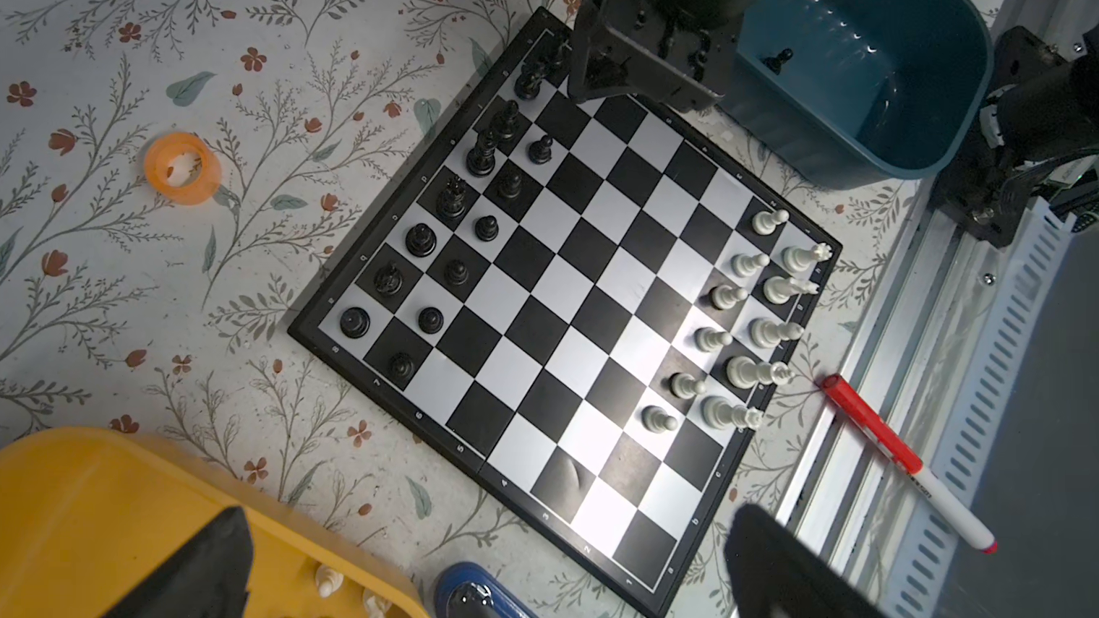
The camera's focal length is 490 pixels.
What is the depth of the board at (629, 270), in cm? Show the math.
Actual size ~ 27.9 cm
Opposite edges: (469, 474), (723, 152)
Apparent size = sqrt((723 - 469)**2 + (474 - 152)**2) = 410 px
Distance = focal length * actual size / apparent size = 490 * 27.9 / 410 = 33.3 cm
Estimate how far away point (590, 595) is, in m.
0.309
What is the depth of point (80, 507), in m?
0.274
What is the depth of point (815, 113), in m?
0.325
